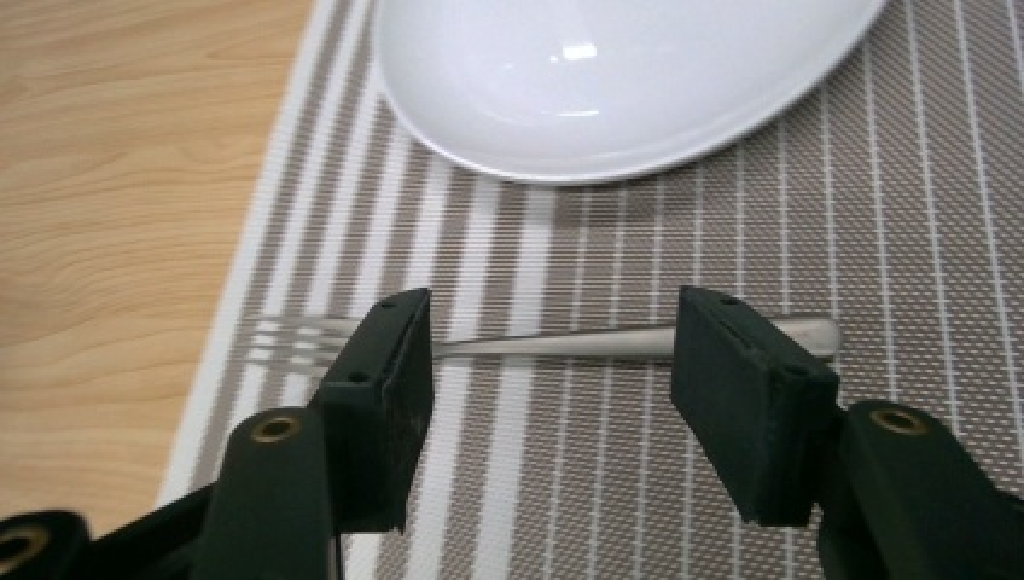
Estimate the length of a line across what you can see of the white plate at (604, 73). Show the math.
Physical span ≈ 15.3 cm
Edge pixels: (385, 93), (805, 93)
Span in the image = 805 - 385 = 420 px
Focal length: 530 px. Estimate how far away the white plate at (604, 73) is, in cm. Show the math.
Distance = focal length × physical span / span in the image = 530 × 15.3 / 420 = 19.3 cm
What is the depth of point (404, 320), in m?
0.089
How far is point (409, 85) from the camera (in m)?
0.218
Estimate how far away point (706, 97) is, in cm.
18.3
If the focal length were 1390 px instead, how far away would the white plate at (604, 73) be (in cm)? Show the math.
Distance = focal length × physical span / span in the image = 1390 × 15.3 / 420 = 50.6 cm
